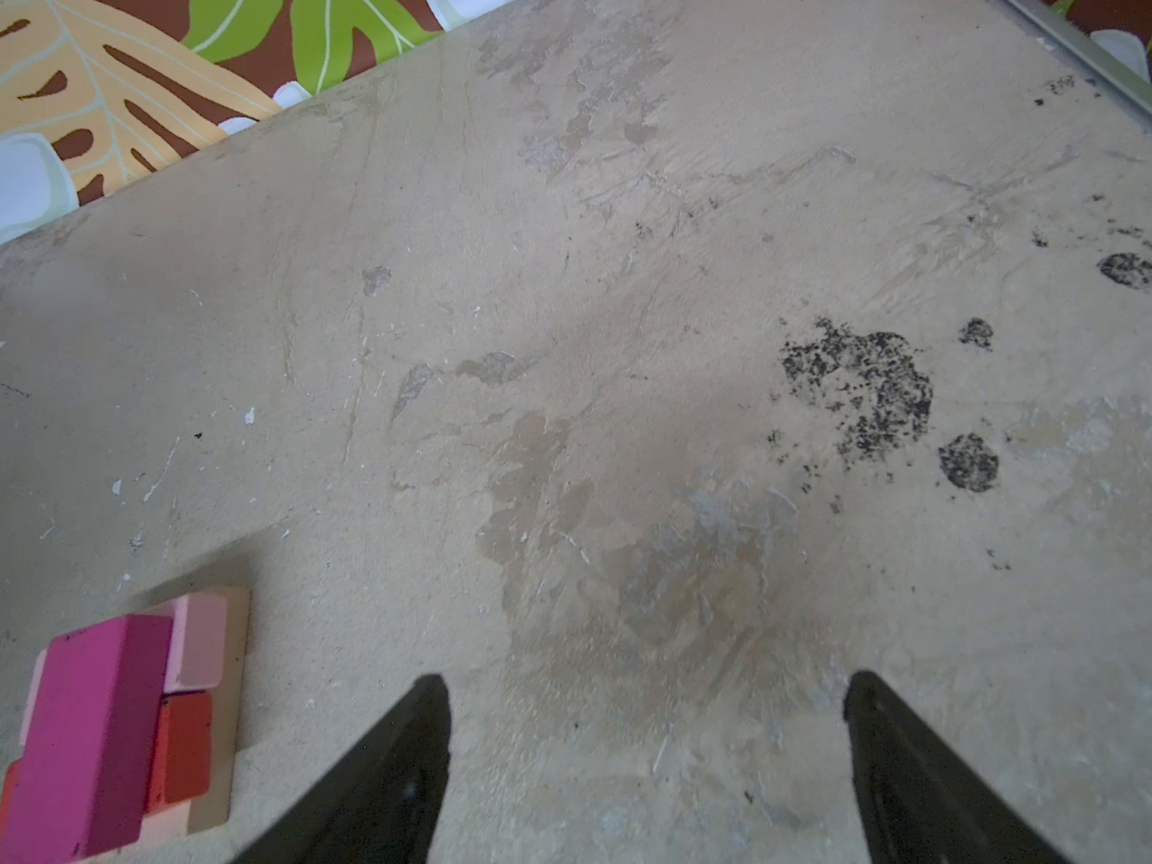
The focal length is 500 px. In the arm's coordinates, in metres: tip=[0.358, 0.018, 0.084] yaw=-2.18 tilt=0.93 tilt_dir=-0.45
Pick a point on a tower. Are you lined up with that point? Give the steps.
Tower: pixel (100, 737)
Spot straight below the gripper: (686, 692)
Error right in the picture ≈ -0.168 m
Error up in the picture ≈ -0.009 m
Picture right, in the arm's axes = (cos(yaw), sin(yaw)) = (cos(-2.18), sin(-2.18)) = (-0.572, -0.820)
Picture up, in the arm's axes = (-sin(yaw), cos(yaw)) = (0.820, -0.572)
Move = error right × picture right + error up × picture up = -0.168 × (-0.572, -0.820) + (-0.009) × (0.820, -0.572) = (0.089, 0.143) m
Target = tip + move = (0.358, 0.018) + (0.089, 0.143) = (0.447, 0.161) m
Distance to move = √(0.089² + 0.143²) = 0.168 m
Lined up (within 0.02 m)? 0.168 ≥ 0.02, so no
